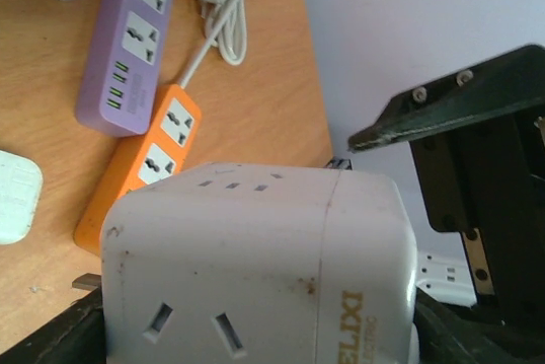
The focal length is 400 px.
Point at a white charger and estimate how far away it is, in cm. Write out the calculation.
Location: (259, 288)
Endpoints: (103, 287), (414, 287)
Span in pixels = 414 − 103 = 311 px
Physical span ≈ 5.6 cm
Depth = focal length × physical span ÷ span in pixels = 400 × 5.6 ÷ 311 = 7.2 cm
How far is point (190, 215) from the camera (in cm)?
7.4
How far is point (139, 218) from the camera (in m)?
0.075
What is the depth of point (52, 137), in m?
0.288
